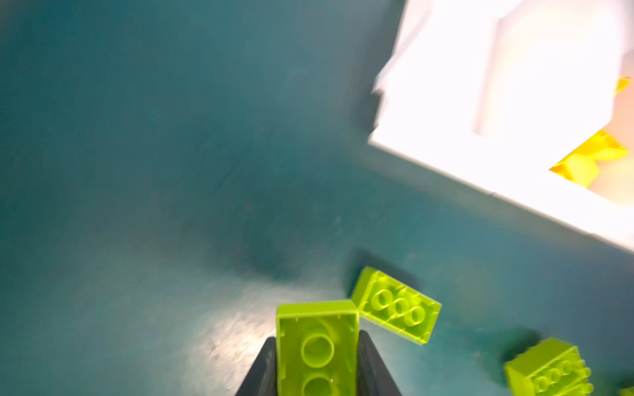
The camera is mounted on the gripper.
- With y measured upward from the image's bottom edge, which of the small lime-green plastic brick near (390, 304) or the green lego near (549, 370) comes first when sorting by y descending?
= the small lime-green plastic brick
- Suppose you stand behind the camera facing the same way. Which shoulder, right or left, is the green lego near (549, 370) closer to?
= right
- To stop the green lego near (549, 370) from being pushed sideways into the small lime-green plastic brick near (390, 304), which side of the green lego near (549, 370) should a stopper go on, right or left, as the camera sees it?
= left
